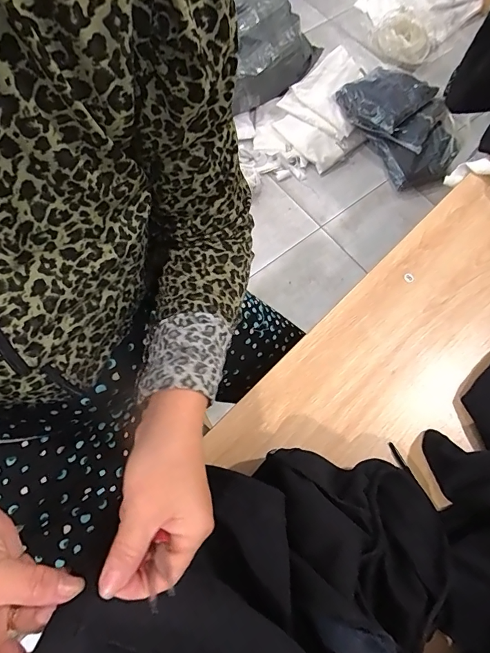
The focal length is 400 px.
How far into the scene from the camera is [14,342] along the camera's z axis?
0.246 m

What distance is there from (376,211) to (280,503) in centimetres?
128.8

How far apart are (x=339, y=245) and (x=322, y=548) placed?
45.59 inches

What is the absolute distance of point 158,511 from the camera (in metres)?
0.249

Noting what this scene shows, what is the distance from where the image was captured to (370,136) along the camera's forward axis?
4.697 feet

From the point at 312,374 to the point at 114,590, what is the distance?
26.8cm

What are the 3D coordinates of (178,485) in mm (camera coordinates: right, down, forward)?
(-43, 104, 257)

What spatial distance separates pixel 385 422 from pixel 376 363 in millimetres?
65

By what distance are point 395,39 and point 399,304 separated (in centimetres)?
158.2

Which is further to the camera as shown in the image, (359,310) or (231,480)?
(359,310)

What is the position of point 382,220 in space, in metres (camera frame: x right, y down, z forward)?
(0.486, -0.374, 1.395)

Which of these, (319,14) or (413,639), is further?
(319,14)

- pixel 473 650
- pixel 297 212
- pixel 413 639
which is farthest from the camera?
pixel 297 212

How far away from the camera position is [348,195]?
1395mm

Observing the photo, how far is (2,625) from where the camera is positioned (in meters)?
0.242

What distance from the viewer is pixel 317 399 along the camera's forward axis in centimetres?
42.6

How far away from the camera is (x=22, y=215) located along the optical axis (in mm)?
225

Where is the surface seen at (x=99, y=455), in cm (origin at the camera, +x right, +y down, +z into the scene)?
(-16.4, 14.4, 44.3)

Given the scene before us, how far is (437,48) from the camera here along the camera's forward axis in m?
1.574

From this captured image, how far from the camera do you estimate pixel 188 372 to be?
0.298 m

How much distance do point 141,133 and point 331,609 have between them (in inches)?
13.48

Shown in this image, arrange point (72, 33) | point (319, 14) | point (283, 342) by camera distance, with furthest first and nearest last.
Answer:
point (319, 14), point (283, 342), point (72, 33)

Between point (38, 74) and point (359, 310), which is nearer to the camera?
point (38, 74)
